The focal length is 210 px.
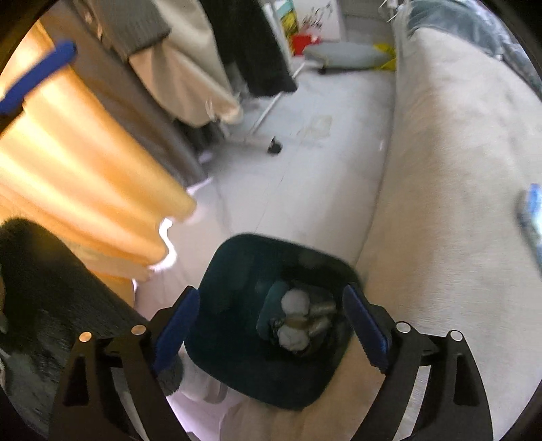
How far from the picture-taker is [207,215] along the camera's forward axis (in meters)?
0.685

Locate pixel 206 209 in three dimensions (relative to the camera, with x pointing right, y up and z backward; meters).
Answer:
(-0.223, 0.067, -0.698)

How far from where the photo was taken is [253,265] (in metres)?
0.406

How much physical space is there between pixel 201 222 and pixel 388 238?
0.598 m

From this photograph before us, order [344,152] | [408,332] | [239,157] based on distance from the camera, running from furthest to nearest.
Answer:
1. [239,157]
2. [344,152]
3. [408,332]

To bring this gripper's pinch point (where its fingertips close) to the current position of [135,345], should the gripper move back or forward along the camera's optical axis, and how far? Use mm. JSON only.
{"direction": "back", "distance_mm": 74}

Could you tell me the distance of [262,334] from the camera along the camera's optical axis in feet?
1.556

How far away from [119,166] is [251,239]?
1.304 ft

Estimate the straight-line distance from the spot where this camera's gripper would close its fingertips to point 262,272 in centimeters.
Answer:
33.4

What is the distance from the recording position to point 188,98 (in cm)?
37.8

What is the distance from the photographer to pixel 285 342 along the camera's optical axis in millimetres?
431

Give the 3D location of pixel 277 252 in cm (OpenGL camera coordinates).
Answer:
(1.2, -3.9, -33.4)

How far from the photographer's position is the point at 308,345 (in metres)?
0.422

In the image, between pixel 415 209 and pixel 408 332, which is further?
pixel 415 209

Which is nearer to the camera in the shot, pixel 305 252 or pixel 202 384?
pixel 305 252

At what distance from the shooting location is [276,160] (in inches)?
27.45

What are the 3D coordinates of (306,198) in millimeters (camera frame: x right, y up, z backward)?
(107, 90, -613)

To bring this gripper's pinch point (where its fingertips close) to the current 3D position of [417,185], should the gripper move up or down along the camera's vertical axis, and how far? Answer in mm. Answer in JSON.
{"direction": "up", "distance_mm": 82}

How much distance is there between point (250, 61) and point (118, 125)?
13.96 inches

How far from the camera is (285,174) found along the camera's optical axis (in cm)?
66.5

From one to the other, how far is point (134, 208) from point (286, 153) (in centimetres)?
53.5

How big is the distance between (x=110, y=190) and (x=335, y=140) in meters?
0.732

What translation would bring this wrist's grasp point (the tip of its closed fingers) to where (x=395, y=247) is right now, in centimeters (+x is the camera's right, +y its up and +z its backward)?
(12.5, 1.8, -5.3)

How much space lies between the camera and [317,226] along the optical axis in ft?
1.874

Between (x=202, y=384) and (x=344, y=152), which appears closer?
(x=202, y=384)

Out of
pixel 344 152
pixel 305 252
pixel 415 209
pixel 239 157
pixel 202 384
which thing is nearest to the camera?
pixel 415 209

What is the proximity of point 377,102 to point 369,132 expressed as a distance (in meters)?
0.234
